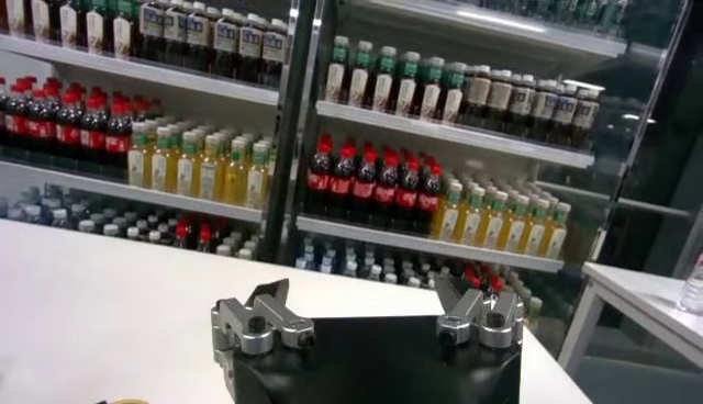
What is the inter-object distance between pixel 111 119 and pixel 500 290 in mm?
1327

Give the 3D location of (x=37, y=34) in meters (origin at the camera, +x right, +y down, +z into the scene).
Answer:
(-0.907, -0.491, 1.034)

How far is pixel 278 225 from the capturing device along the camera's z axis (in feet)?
3.529

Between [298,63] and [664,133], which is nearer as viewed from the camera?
[298,63]

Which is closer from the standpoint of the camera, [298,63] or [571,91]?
[298,63]

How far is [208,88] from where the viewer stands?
1.047 meters

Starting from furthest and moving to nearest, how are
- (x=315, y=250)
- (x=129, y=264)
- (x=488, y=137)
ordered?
(x=315, y=250)
(x=488, y=137)
(x=129, y=264)

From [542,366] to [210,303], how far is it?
467 mm

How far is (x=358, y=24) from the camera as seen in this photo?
4.156ft

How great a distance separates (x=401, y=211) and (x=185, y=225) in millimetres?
717

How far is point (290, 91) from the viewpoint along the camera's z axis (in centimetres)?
97.0

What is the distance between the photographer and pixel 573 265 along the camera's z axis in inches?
45.54

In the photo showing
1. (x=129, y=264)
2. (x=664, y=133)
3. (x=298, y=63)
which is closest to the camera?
(x=129, y=264)

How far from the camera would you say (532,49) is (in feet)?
3.941

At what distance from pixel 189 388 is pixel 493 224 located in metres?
1.027

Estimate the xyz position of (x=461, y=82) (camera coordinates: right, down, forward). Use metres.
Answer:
(0.323, -0.375, 1.102)

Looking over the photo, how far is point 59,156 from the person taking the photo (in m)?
1.103

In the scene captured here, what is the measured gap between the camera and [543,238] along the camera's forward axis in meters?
1.194

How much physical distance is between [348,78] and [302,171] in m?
0.316

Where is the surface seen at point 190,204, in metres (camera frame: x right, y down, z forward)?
(-0.501, -0.005, 1.104)

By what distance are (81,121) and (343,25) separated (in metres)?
0.880

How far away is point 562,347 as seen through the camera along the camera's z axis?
1.086 meters
